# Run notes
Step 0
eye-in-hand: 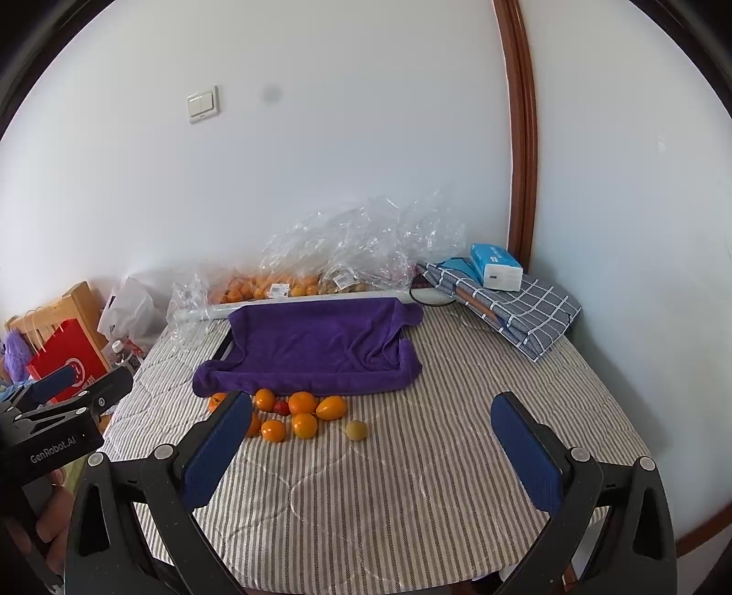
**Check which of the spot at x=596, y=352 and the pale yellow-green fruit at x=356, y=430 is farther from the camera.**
Ranking the spot at x=596, y=352 and the pale yellow-green fruit at x=356, y=430 by depth, the farther comes out as the spot at x=596, y=352.

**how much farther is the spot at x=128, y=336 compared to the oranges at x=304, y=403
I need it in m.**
How much farther the spot at x=128, y=336 is than the oranges at x=304, y=403 from the camera: 0.217 m.

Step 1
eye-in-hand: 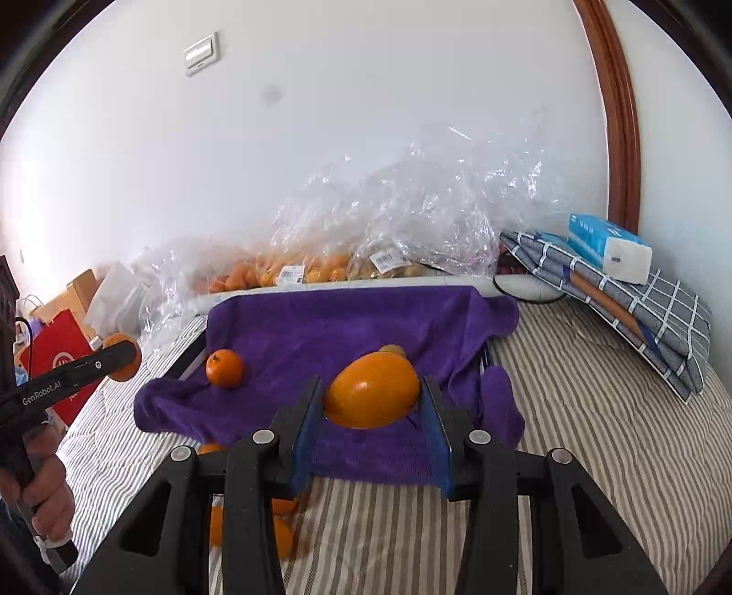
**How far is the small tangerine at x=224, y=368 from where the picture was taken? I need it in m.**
The distance from the camera to the small tangerine at x=224, y=368 is 0.253 m.

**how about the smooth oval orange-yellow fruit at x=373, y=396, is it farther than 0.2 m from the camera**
no

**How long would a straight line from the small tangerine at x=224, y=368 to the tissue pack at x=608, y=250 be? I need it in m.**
The distance of the small tangerine at x=224, y=368 from the tissue pack at x=608, y=250 is about 0.468 m.

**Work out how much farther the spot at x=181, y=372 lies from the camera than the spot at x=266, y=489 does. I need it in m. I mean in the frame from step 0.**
The extra depth of the spot at x=181, y=372 over the spot at x=266, y=489 is 0.179 m.

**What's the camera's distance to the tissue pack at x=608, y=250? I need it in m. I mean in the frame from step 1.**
The camera is separated from the tissue pack at x=608, y=250 by 0.255 m.

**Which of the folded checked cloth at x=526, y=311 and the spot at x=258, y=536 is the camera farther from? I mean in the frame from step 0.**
Between the folded checked cloth at x=526, y=311 and the spot at x=258, y=536, the object deeper in the scene is the folded checked cloth at x=526, y=311.

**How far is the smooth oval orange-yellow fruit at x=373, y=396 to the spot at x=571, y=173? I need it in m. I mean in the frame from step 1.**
The distance of the smooth oval orange-yellow fruit at x=373, y=396 from the spot at x=571, y=173 is about 0.560 m.

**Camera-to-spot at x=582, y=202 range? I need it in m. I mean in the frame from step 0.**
The z-distance from the camera to the spot at x=582, y=202 is 0.447 m.

